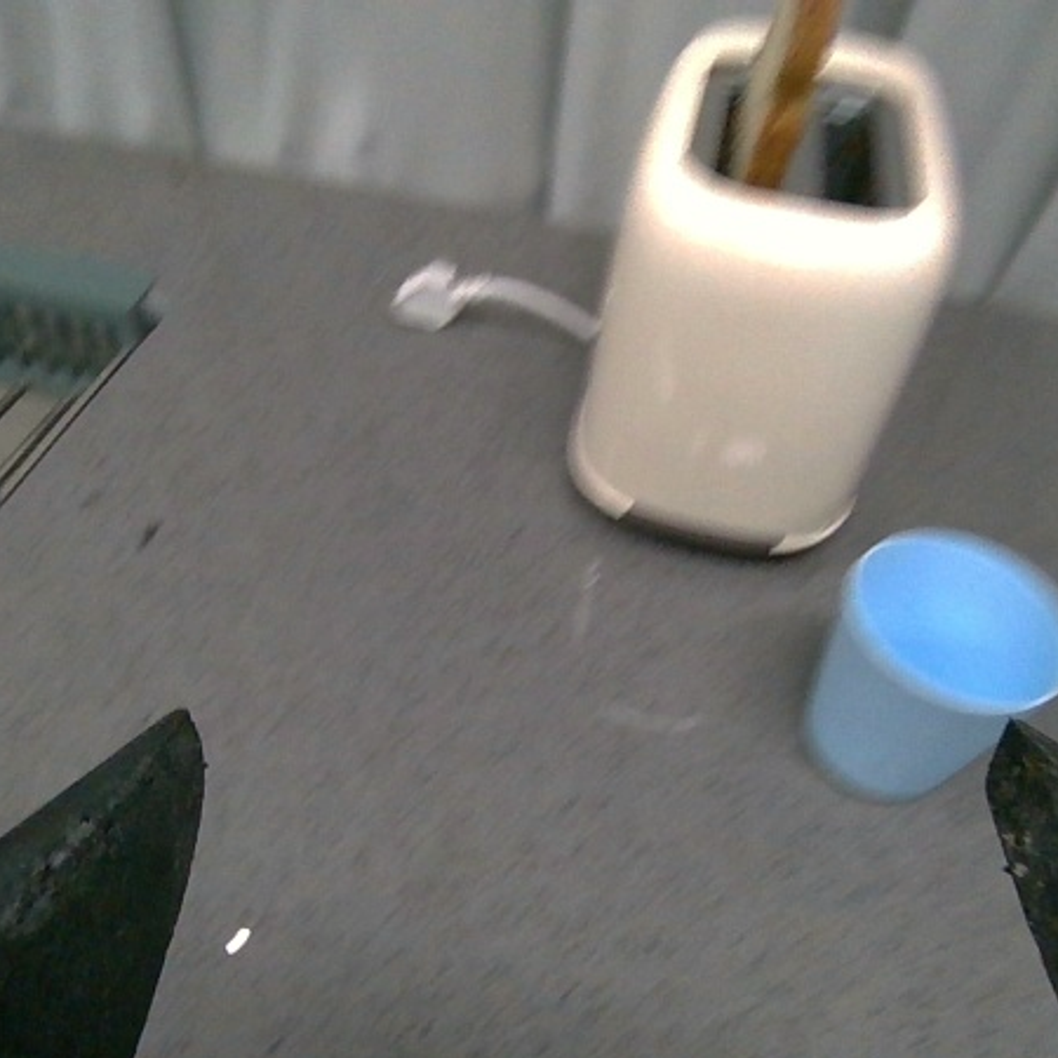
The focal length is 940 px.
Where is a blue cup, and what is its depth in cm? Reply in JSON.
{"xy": [955, 635], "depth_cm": 36.9}
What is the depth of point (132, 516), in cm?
44.9
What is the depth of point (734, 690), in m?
0.400
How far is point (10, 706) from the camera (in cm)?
37.5
